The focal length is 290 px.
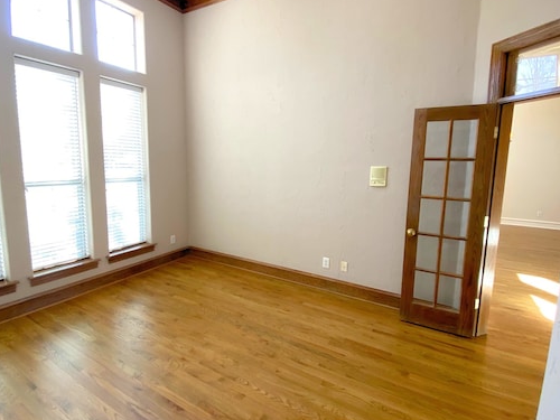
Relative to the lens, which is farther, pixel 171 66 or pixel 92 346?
pixel 171 66

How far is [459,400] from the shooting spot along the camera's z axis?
195 centimetres

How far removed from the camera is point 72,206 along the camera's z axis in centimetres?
315

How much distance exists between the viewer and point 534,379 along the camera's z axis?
84.6 inches

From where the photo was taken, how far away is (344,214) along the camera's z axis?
10.8 ft

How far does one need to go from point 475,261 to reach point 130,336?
3.02 metres

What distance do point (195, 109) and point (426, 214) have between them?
3.34m

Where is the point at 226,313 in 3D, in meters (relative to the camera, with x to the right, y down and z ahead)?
(-0.54, 1.02, 2.94)

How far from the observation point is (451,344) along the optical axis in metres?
2.54

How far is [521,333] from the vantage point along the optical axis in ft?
8.89

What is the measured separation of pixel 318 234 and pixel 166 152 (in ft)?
7.94

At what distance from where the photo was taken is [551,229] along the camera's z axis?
6.77 metres

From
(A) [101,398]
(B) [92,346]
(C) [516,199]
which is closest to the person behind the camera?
(A) [101,398]

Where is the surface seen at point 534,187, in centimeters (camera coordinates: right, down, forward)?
(597, -54, 690)

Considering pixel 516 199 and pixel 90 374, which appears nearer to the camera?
pixel 90 374

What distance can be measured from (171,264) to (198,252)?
0.45 metres

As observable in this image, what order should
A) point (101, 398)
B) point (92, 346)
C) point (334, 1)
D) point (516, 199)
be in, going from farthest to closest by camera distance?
point (516, 199), point (334, 1), point (92, 346), point (101, 398)

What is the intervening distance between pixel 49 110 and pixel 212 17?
2318 mm

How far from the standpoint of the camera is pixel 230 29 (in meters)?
3.70

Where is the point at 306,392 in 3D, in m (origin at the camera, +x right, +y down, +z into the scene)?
(0.17, 1.20, 1.97)

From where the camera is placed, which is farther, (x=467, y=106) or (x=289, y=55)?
(x=289, y=55)

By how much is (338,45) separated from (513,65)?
5.17 ft

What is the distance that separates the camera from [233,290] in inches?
135
